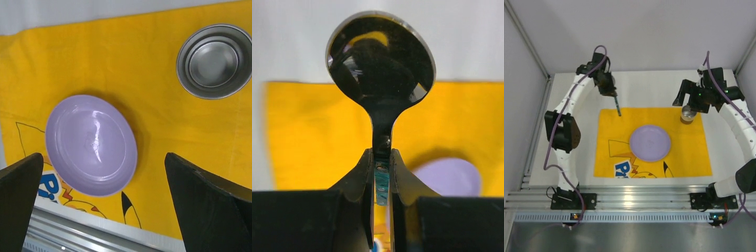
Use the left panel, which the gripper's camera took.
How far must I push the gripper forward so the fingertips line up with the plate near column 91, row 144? Roughly 15.5 centimetres.
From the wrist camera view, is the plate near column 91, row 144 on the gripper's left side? Yes.
